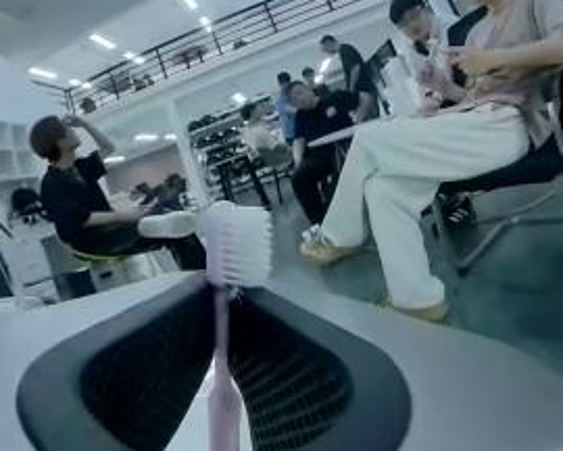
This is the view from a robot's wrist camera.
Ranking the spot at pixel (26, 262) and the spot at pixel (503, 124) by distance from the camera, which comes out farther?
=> the spot at pixel (26, 262)
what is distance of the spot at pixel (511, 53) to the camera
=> roughly 0.71 meters
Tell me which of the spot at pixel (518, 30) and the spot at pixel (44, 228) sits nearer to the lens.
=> the spot at pixel (518, 30)
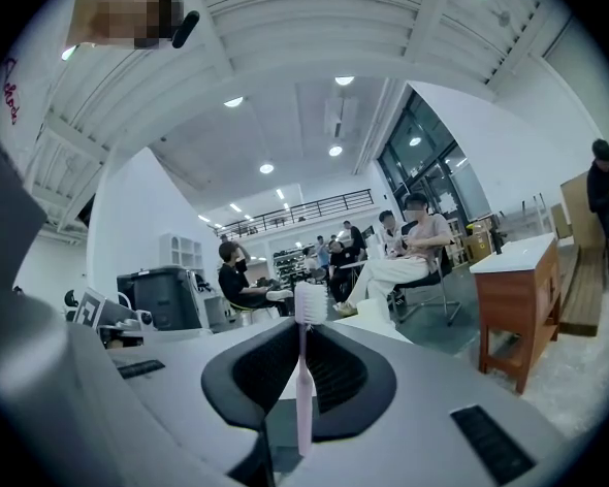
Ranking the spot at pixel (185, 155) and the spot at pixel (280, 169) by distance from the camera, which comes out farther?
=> the spot at pixel (280, 169)
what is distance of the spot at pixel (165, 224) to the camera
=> roughly 2.43 meters
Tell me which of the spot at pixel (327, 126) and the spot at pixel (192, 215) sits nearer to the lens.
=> the spot at pixel (192, 215)
